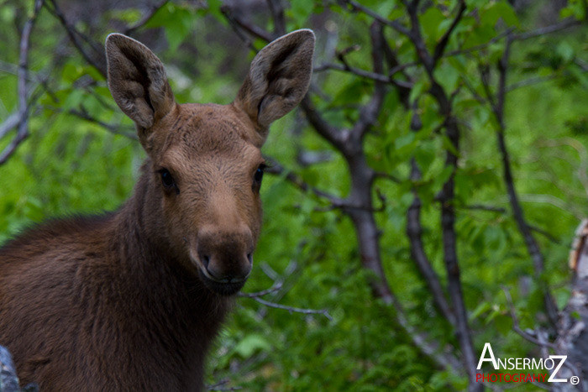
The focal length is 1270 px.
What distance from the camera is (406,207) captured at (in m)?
10.4

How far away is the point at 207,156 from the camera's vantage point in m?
7.63

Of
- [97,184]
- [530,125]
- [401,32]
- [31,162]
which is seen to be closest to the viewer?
[401,32]

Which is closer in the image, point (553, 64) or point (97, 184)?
point (553, 64)

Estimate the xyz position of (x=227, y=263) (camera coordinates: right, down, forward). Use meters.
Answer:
(-0.35, 0.35, 6.56)

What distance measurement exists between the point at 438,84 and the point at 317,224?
11.2 ft

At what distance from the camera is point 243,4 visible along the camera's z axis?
2595cm

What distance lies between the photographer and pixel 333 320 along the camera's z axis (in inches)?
466

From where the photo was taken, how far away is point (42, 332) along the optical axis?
24.2 ft

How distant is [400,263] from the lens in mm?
14164

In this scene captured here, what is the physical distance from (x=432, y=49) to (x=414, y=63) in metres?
0.19

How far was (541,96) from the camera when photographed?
26875mm

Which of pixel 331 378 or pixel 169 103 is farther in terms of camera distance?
pixel 331 378

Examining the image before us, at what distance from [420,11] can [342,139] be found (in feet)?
5.59

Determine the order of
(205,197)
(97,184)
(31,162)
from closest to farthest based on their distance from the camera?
(205,197) → (97,184) → (31,162)

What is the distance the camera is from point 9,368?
19.2 feet

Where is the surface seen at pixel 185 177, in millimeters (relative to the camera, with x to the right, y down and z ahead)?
(-634, -108, 7406)

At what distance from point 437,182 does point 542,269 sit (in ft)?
8.43

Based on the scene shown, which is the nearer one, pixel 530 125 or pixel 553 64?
pixel 553 64

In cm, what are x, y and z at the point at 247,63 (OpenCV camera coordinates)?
(-124, -353, 3381)

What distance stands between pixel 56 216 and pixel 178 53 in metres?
23.7

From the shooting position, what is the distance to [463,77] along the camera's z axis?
9.78 m

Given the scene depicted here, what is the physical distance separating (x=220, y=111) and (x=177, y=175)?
990 millimetres
